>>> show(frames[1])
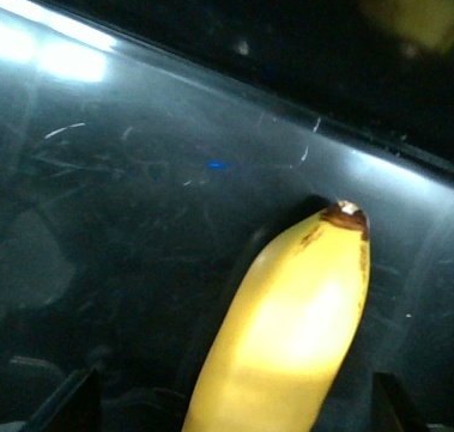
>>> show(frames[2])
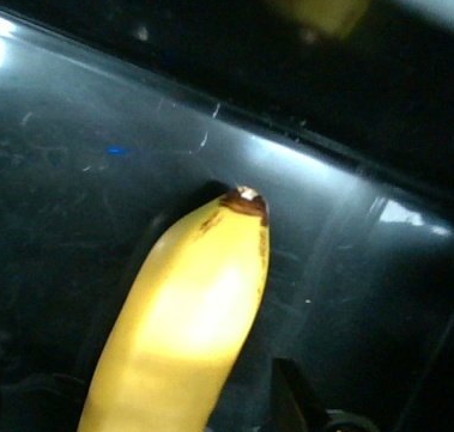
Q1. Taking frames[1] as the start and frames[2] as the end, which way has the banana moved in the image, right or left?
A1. left

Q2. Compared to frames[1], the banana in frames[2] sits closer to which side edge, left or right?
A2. left

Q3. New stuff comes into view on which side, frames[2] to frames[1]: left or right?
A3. left

